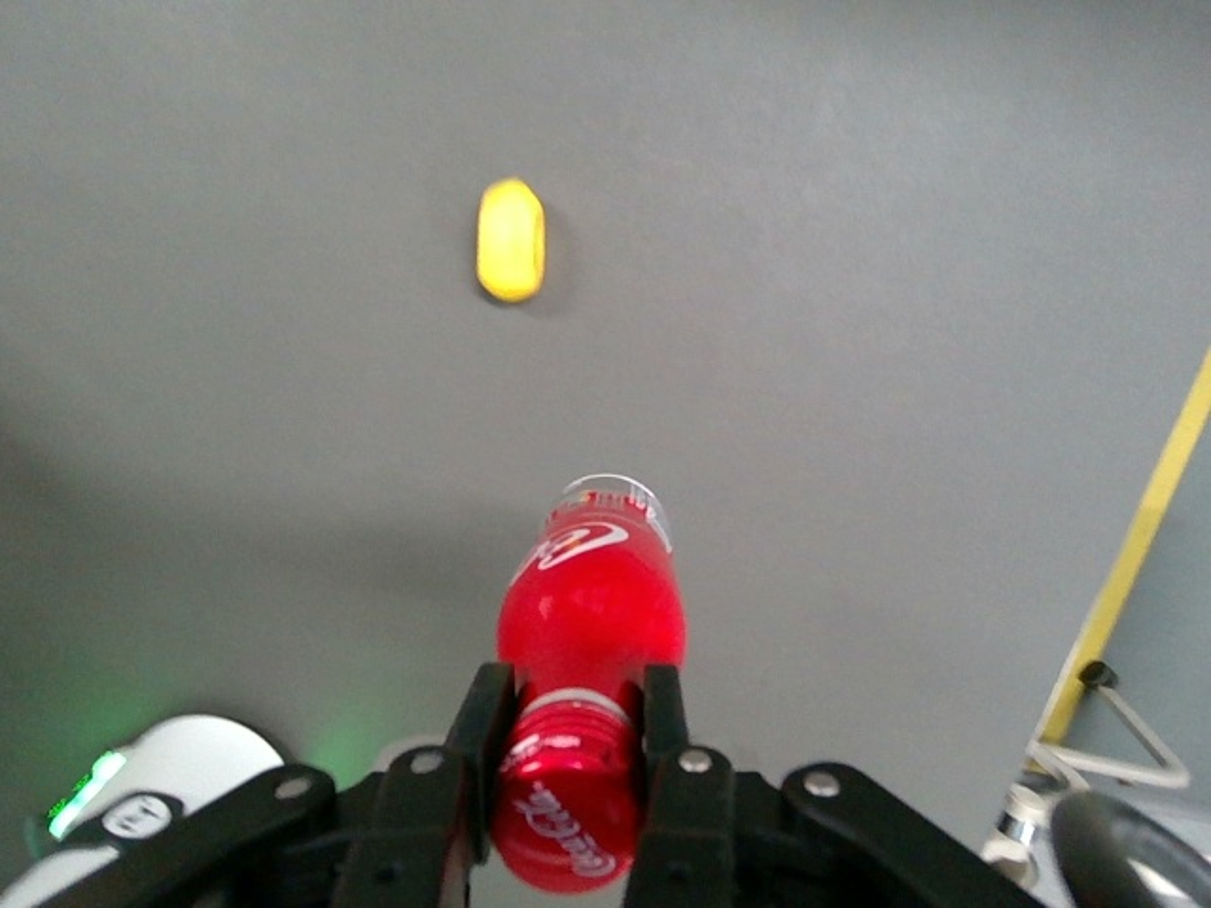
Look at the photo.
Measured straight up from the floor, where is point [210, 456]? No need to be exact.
0 inches
